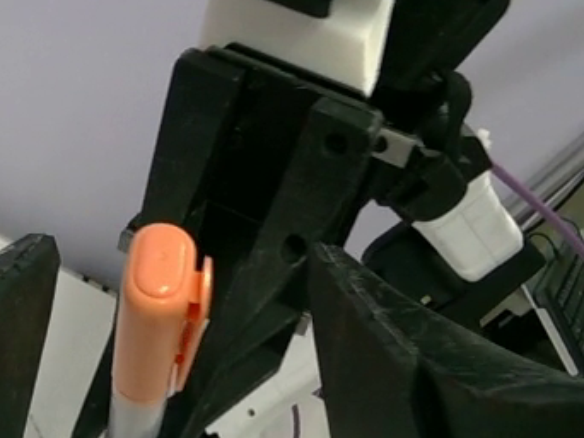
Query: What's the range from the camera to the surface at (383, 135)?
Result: 21.5 cm.
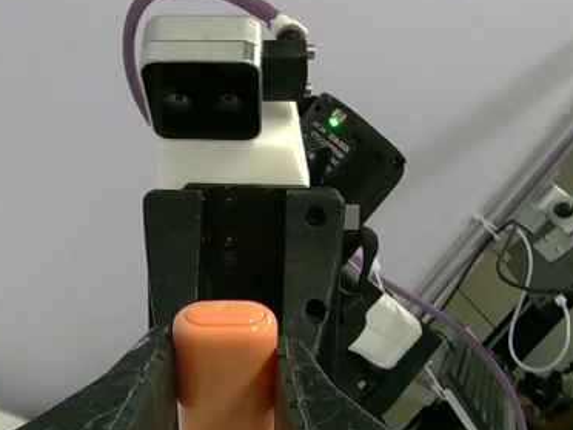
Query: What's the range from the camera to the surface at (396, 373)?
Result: 56.1 cm.
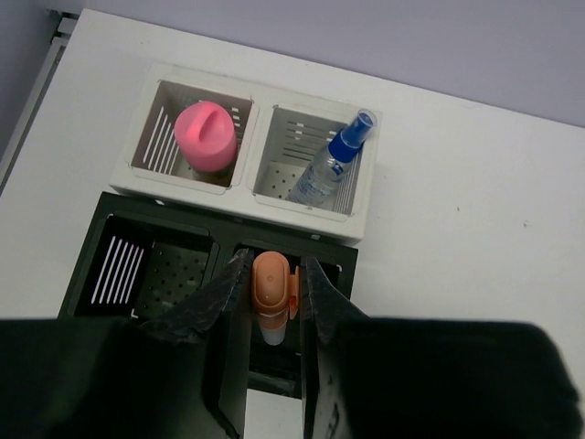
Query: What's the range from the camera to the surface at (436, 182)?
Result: 41.9 cm.
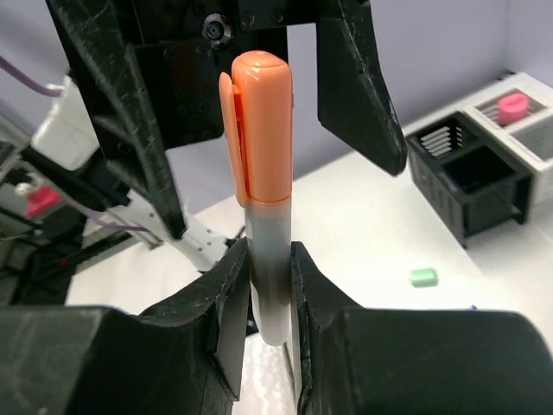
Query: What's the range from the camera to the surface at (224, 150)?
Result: 82.2 cm.
